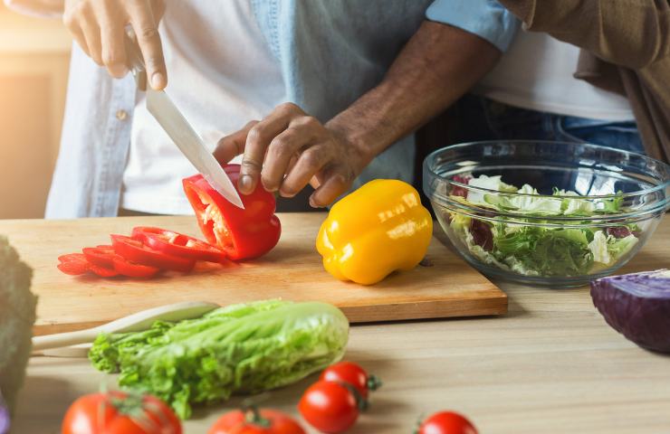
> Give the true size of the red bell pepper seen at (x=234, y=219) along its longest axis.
Looks like 10.0 cm.
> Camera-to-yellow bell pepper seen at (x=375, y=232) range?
Around 103.9 cm.
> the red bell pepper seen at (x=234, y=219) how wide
Something like 6.8 cm.
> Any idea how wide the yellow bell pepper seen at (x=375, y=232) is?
Best guess: 7.6 cm.
